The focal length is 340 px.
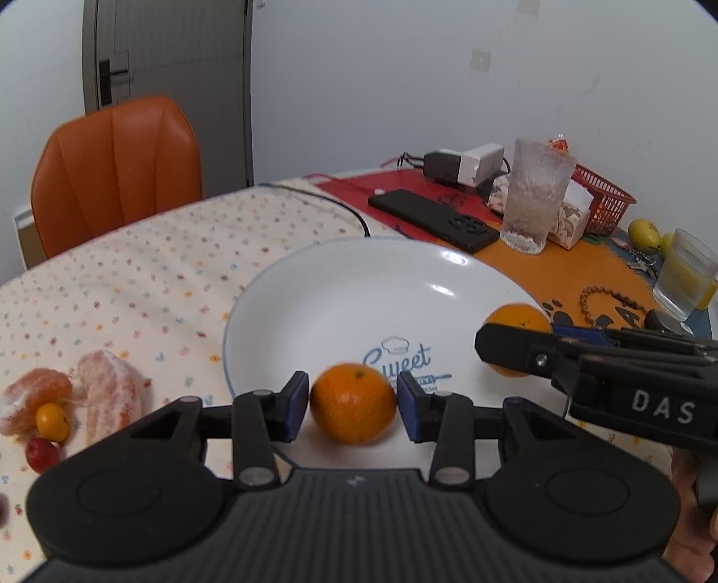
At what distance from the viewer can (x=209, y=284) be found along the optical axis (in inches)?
10.66

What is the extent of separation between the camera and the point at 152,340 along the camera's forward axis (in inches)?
8.37

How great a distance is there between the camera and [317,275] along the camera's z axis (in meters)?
0.244

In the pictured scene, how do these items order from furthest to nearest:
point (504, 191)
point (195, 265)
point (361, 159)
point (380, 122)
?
point (361, 159)
point (380, 122)
point (504, 191)
point (195, 265)

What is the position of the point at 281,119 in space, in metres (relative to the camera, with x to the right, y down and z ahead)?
(-0.341, -0.836, 1.360)

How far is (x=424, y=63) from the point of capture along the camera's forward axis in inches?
28.57

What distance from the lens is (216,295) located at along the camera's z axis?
259mm

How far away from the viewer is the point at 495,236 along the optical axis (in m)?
0.372

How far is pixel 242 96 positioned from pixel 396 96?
1110mm

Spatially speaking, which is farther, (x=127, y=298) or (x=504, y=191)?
(x=504, y=191)

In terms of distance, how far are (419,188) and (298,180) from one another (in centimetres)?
19.1

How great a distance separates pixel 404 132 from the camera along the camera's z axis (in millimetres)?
887

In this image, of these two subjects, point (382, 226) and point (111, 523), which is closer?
point (111, 523)

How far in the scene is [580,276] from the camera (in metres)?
0.334

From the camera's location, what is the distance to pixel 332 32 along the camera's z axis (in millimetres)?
906

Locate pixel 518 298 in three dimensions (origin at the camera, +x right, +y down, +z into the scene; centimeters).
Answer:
(12.0, -0.1, 22.4)

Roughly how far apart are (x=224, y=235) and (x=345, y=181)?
0.755 feet

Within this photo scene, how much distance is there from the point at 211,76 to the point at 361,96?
3.203 feet

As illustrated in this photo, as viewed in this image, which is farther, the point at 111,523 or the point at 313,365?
the point at 313,365

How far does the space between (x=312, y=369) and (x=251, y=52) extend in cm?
184.7

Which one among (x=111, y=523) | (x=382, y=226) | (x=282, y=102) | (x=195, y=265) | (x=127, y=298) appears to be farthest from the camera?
(x=282, y=102)

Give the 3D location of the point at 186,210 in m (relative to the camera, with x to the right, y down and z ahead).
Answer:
(-0.227, -0.121, 0.399)

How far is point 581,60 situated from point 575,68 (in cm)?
2.5
